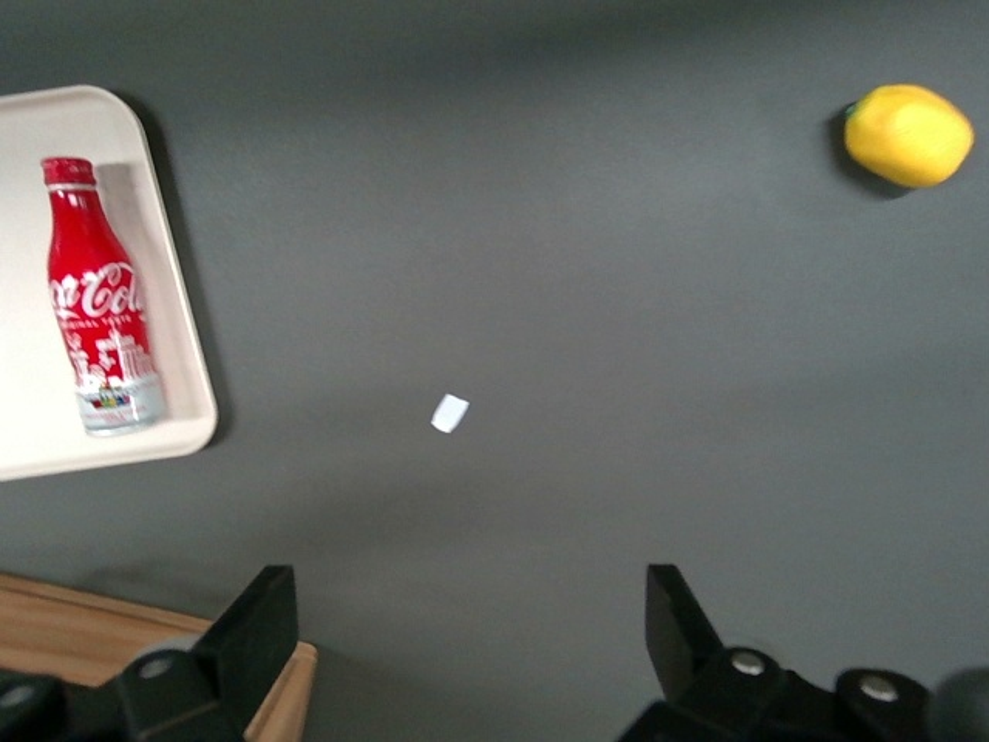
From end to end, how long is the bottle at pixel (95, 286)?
18.7 centimetres

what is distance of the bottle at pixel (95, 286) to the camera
39.7 centimetres

